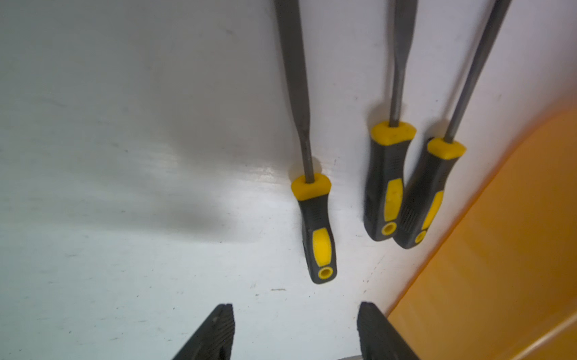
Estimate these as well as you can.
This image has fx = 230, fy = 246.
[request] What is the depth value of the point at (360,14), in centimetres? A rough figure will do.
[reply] The camera is 8 cm from the point at (360,14).
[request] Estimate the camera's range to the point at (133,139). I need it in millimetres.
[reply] I'd say 81 mm.
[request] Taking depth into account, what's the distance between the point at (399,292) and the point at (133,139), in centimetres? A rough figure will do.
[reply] 20 cm or so.
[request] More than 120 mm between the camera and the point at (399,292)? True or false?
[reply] True.
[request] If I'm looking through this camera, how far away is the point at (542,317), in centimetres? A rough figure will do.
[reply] Around 9 cm.
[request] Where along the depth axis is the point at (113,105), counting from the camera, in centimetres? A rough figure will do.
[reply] The camera is 7 cm from the point at (113,105).
